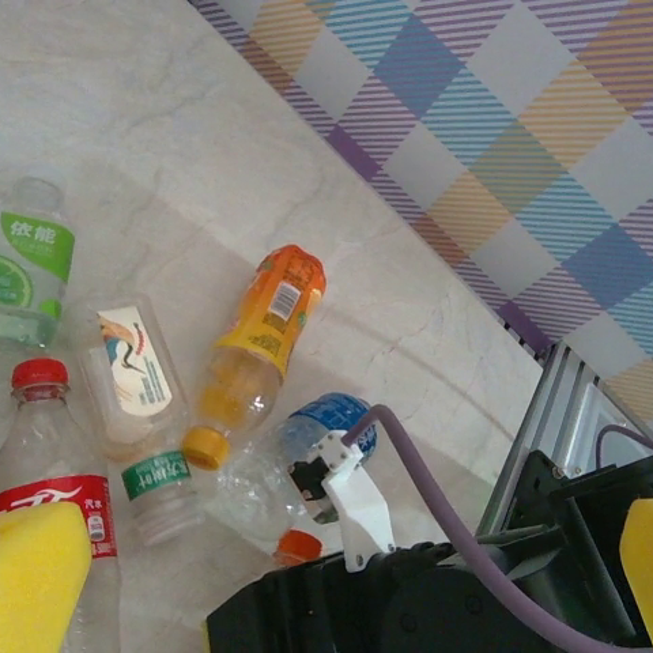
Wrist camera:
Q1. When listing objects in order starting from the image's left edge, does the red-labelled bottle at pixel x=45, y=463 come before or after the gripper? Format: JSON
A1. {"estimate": "before"}

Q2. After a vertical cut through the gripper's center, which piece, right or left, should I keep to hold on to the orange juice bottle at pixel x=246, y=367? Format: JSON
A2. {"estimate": "left"}

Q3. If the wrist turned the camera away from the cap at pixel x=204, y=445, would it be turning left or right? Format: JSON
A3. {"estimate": "right"}

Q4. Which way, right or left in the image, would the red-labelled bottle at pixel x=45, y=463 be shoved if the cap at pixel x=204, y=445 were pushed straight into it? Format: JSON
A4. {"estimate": "left"}

